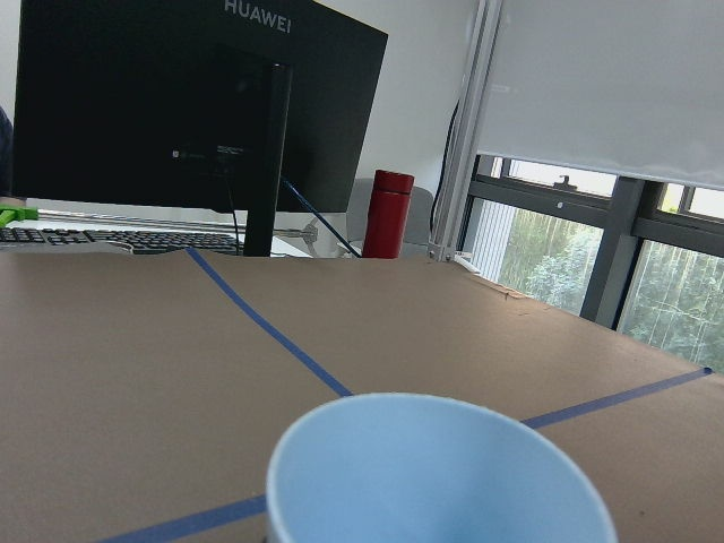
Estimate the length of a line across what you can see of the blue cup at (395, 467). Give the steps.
True size ~ 10.1 cm
Endpoints: (268, 467), (578, 467)
Size in pixels = 578 - 268 = 310 px
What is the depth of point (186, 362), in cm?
34.4
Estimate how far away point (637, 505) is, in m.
0.280
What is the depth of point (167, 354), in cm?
35.0
